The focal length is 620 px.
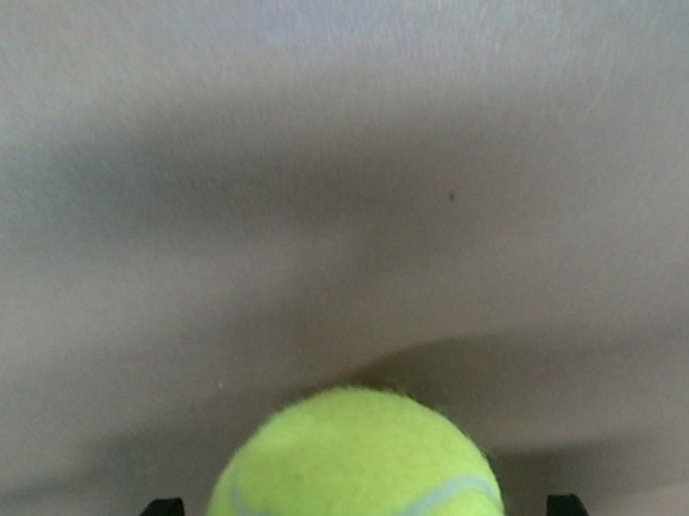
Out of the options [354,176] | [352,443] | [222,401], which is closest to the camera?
[352,443]

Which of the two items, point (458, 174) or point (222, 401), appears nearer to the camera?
point (458, 174)

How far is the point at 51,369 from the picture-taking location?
0.165 meters

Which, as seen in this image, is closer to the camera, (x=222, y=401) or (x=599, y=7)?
(x=599, y=7)

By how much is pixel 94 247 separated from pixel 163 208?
21 mm

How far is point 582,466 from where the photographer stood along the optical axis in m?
0.157

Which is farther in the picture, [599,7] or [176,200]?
[176,200]

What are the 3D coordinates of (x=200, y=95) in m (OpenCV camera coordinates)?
(-0.031, -0.035, 0.139)

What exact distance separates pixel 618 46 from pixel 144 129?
0.105 metres

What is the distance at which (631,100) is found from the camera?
129 mm

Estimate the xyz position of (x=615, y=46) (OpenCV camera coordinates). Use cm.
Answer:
(5.7, -4.5, 12.6)

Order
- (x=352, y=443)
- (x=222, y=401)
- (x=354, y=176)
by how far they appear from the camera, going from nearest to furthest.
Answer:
(x=352, y=443), (x=354, y=176), (x=222, y=401)

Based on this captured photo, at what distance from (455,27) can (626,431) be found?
0.109m

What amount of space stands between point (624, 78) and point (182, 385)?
0.423ft

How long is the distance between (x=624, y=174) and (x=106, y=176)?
0.118 m

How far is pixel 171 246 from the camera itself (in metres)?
0.151

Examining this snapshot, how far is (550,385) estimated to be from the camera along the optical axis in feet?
0.495

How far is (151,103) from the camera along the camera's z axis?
0.141 metres

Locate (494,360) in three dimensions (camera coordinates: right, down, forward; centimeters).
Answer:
(3.8, 2.6, 15.0)

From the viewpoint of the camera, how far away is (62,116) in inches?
5.68

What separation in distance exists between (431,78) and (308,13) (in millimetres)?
29

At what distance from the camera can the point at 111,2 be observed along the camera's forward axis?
136 millimetres

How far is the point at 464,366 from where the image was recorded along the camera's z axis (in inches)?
5.99
